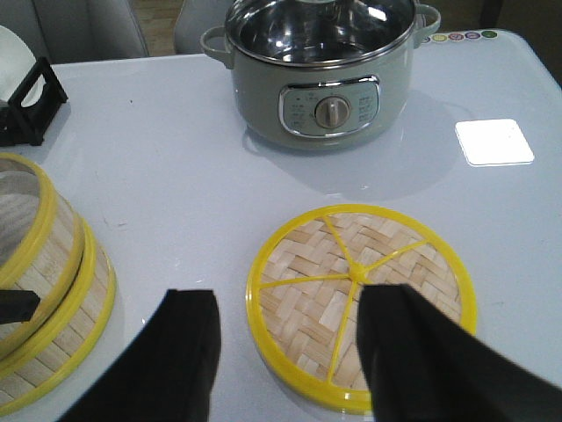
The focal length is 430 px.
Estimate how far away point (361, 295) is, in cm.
10.5
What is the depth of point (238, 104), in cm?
59.2
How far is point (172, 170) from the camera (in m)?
0.593
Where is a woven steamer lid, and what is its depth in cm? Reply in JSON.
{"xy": [313, 267], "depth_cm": 43.2}
